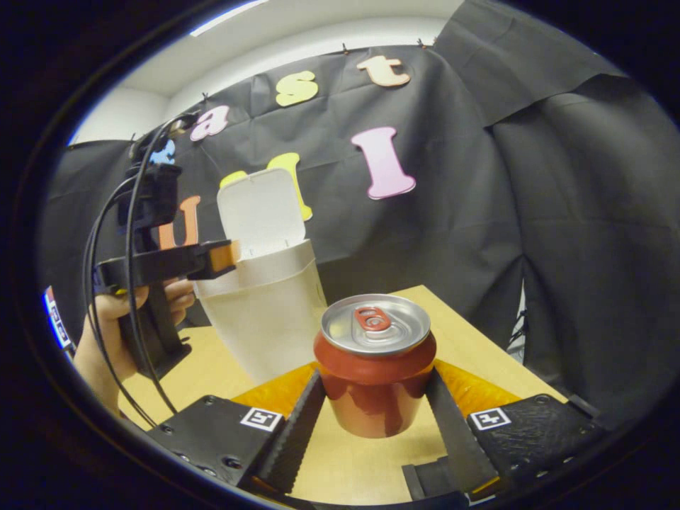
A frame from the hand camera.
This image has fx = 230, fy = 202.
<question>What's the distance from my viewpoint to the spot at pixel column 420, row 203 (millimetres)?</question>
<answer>Roughly 717 millimetres.</answer>
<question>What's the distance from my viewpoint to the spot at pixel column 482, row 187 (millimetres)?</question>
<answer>Roughly 636 millimetres.</answer>
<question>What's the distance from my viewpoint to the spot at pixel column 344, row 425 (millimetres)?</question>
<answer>Roughly 117 millimetres.</answer>
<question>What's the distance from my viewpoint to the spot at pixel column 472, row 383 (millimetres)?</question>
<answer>Roughly 86 millimetres.</answer>
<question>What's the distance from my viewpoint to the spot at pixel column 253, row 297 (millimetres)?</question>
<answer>Roughly 306 millimetres.</answer>
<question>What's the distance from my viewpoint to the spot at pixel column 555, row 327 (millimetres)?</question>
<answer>Roughly 480 millimetres.</answer>
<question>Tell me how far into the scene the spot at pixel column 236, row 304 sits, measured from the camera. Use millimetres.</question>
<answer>Approximately 308 millimetres.</answer>
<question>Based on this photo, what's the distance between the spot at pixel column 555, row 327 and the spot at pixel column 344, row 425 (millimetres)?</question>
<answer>My estimate is 845 millimetres.</answer>
